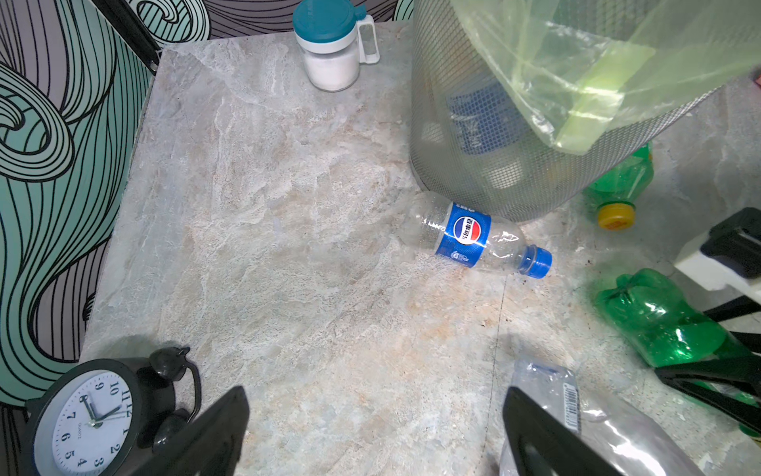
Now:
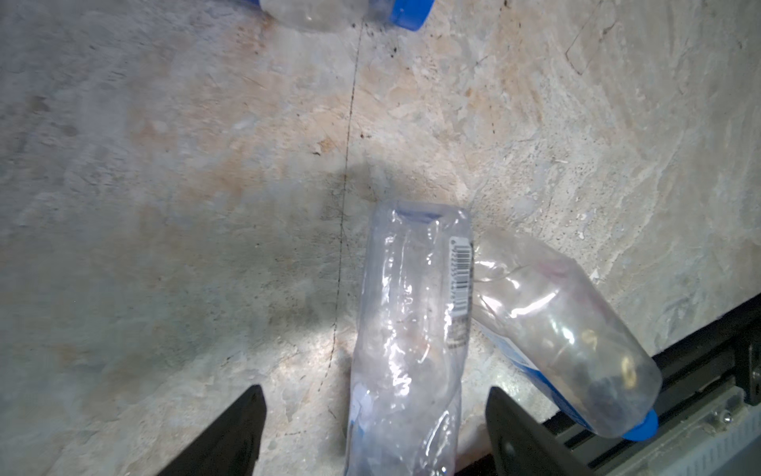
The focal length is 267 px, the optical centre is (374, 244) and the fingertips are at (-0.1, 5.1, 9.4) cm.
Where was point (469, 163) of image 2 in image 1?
[573, 344]
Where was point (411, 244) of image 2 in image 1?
[540, 382]
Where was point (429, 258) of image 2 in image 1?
[552, 392]
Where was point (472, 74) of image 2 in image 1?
[571, 295]
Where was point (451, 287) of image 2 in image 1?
[566, 411]
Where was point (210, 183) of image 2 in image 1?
[433, 331]
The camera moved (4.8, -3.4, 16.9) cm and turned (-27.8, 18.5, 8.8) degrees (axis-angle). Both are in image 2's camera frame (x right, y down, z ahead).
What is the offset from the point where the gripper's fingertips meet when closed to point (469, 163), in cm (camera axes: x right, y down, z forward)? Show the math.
In image 1: (573, 344)
Lens distortion: small, but non-square pixels can throw off triangulation
Estimated depth ≈ 16.7 cm
Right of the camera ≈ 5.9 cm
Down from the camera ≈ -4.7 cm
From the fingertips = (right, down, depth) - fingertips = (5.9, -4.7, 16.7) - (-0.1, 5.1, 9.4) = (6.0, -9.8, 7.3) cm
Would the fingertips close on that exact spot? no
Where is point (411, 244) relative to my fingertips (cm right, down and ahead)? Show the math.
In image 1: (540, 382)
Lens distortion: small, but non-square pixels can throw off triangulation
Estimated depth ≈ 11.5 cm
Right of the camera = (x - centre x) · depth / focal length = (411 - 374) · 11.5 / 267 = 1.6 cm
Down from the camera = (y - centre y) · depth / focal length = (244 - 244) · 11.5 / 267 = 0.0 cm
From the fingertips = (right, down, depth) - fingertips = (1.6, 0.0, 11.5) - (-0.1, 5.1, 9.4) = (1.7, -5.1, 2.1) cm
Would the fingertips close on that exact spot? no
